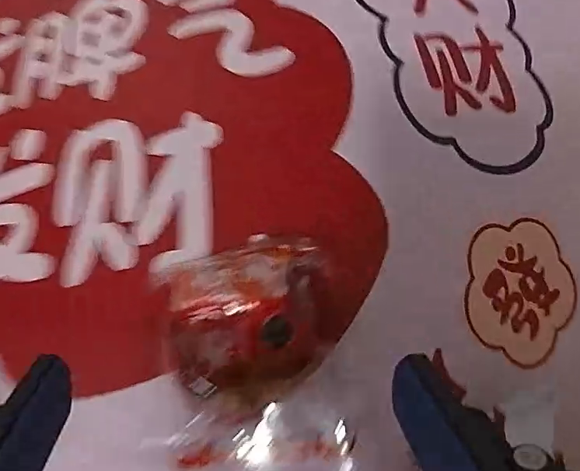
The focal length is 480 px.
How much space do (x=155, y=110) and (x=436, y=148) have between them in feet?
0.401

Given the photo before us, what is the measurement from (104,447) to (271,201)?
0.113 metres

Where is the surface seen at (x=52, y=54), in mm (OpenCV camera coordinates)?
(-125, -98, 218)

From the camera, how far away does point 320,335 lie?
165 millimetres

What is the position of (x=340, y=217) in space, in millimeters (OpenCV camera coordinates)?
(19, -7, 179)

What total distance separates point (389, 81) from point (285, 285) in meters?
0.108

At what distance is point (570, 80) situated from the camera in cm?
19.6

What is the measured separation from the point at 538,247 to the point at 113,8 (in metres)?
0.239

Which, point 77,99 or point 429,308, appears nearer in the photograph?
point 429,308

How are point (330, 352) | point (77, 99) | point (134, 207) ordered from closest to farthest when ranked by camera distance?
point (330, 352)
point (134, 207)
point (77, 99)

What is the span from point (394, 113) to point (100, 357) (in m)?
0.154

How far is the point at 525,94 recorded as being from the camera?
19.4 cm

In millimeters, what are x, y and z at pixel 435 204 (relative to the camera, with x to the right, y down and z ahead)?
(57, -12, 179)

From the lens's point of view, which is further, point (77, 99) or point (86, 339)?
point (77, 99)

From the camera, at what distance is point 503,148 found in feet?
0.609

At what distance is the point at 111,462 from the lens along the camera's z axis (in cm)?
15.2

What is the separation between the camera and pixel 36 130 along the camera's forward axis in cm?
20.0

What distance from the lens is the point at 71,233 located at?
183 mm

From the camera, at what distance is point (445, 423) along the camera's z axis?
0.297 feet

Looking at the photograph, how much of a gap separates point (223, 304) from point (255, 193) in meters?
0.059

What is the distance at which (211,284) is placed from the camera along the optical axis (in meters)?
0.144

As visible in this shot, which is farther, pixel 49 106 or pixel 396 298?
pixel 49 106

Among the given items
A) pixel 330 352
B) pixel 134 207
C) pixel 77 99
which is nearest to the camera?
pixel 330 352
